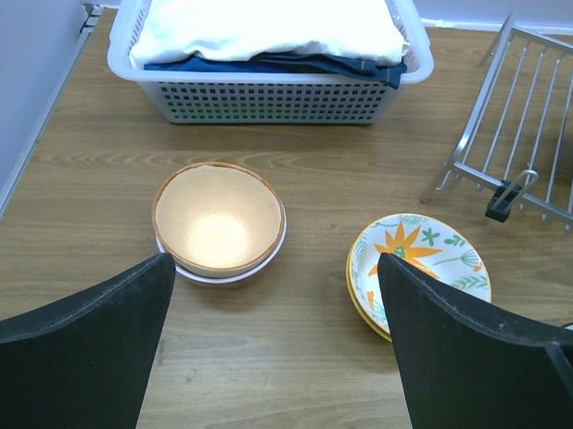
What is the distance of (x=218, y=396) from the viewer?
0.310 metres

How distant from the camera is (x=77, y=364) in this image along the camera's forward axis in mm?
84

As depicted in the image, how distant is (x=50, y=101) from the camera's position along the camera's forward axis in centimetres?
50.1

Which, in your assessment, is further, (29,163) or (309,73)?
(29,163)

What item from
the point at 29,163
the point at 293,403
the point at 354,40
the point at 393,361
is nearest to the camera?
the point at 293,403

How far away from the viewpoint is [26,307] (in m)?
0.342

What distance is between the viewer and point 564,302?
1.199ft

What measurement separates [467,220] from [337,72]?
22.2cm

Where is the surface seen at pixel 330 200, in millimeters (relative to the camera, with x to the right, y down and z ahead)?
(51, -16, 418)

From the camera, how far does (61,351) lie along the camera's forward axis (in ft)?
0.257

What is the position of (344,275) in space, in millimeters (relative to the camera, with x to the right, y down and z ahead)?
(60, 63, 372)

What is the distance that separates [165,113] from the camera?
17.37 inches

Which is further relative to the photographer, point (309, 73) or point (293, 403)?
point (309, 73)

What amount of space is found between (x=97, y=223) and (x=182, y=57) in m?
0.197

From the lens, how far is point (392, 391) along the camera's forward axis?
31.6cm

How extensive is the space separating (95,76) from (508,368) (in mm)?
588

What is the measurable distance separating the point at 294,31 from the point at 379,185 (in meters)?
0.194

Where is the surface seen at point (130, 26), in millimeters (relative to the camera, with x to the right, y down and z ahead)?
(-176, -212, 408)

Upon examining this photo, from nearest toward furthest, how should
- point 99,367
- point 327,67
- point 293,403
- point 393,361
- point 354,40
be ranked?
point 99,367
point 293,403
point 393,361
point 327,67
point 354,40

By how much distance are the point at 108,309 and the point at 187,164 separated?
35.7 centimetres

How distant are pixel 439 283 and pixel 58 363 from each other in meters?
0.100

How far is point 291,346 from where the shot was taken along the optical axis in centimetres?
33.3

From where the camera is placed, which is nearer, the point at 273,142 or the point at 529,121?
the point at 273,142
